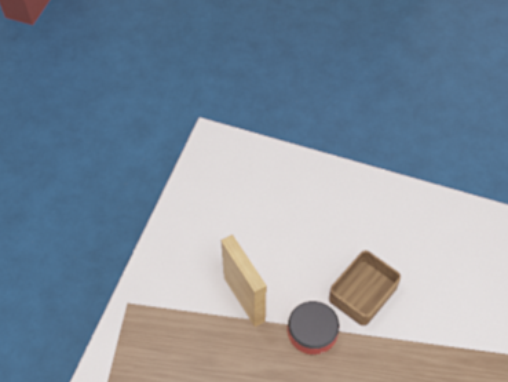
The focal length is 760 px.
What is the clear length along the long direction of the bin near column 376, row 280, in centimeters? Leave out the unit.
9.7
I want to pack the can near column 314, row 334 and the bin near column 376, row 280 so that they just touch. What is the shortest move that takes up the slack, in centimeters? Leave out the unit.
1.7
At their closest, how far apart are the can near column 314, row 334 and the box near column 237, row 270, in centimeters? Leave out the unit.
3.7
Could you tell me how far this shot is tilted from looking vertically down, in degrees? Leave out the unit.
33
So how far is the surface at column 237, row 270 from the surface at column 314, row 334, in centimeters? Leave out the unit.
16.6
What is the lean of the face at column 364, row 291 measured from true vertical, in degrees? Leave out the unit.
90
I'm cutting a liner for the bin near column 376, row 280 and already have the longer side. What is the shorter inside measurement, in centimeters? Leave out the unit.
7.5
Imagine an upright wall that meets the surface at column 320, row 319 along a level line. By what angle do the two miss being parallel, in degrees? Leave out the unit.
90
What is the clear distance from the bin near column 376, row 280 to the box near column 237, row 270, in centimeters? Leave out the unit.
11.3
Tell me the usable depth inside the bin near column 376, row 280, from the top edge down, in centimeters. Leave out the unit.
3.6
